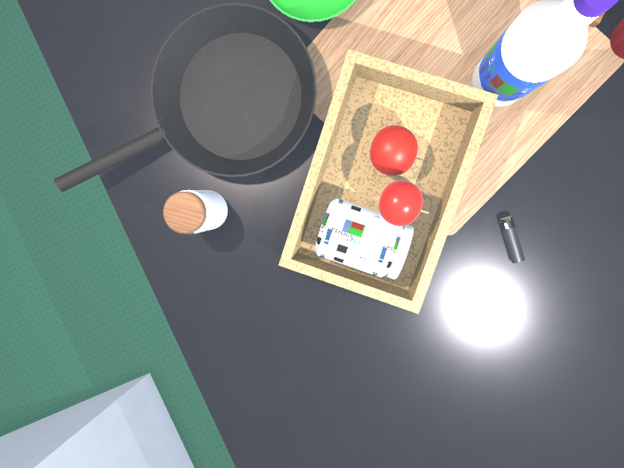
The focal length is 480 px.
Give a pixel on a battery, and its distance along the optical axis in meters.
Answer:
[512,239], 0.676 meters

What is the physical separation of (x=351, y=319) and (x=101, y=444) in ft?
2.874

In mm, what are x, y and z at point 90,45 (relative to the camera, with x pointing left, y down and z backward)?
(341, -291, -743)

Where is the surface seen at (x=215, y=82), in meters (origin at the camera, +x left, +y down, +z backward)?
(0.144, -0.226, -0.721)

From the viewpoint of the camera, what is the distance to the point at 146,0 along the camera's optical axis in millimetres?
727

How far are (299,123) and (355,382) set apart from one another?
0.399 m

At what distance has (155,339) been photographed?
1.548 metres

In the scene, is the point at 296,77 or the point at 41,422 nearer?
the point at 296,77

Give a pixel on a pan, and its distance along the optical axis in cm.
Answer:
(224, 95), 72.1 cm

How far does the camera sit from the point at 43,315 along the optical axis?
158.7 centimetres

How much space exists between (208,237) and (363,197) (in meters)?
0.246

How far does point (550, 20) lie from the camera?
44.5 cm

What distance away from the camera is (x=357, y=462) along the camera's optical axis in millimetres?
749

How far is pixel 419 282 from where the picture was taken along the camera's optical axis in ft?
2.098

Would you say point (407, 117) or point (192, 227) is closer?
point (192, 227)

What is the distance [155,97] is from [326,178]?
0.273m

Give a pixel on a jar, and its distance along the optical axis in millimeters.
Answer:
(195,211), 633 millimeters

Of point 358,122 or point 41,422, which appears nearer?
point 358,122

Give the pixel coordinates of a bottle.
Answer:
(539,45)

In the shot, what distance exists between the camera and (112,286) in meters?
1.550

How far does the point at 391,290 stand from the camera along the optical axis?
67.2cm
